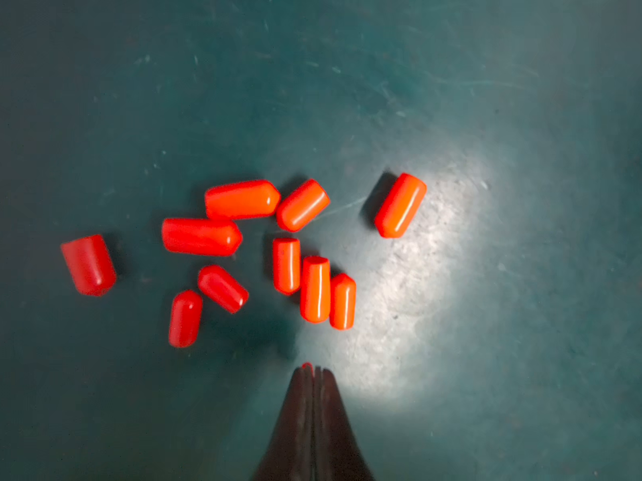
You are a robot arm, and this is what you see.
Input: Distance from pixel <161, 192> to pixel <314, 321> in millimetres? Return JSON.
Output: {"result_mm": 69}
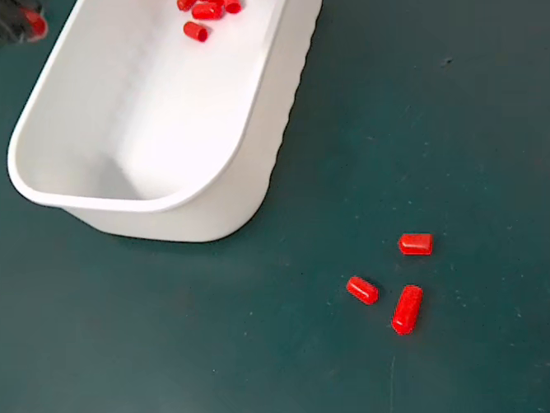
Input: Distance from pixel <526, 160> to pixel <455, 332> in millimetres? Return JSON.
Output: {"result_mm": 112}
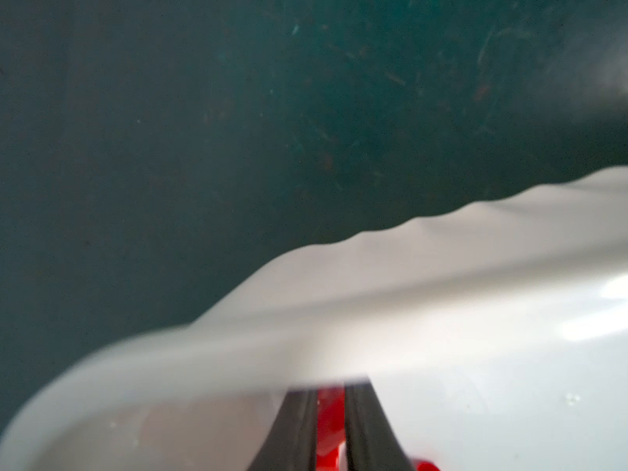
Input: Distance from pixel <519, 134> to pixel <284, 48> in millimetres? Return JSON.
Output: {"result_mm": 70}
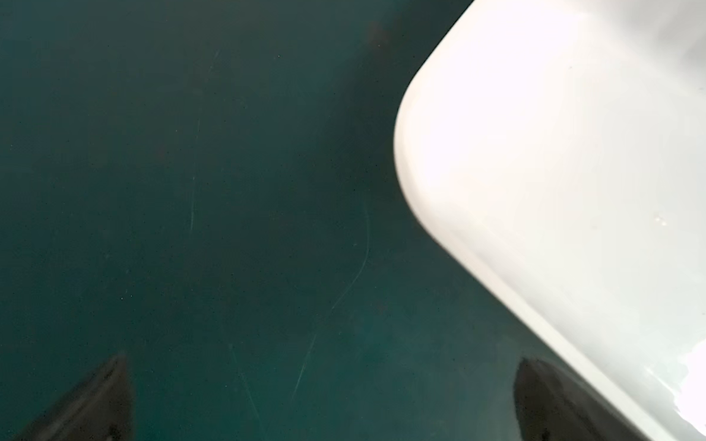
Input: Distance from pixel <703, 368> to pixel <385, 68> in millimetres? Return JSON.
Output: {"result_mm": 206}
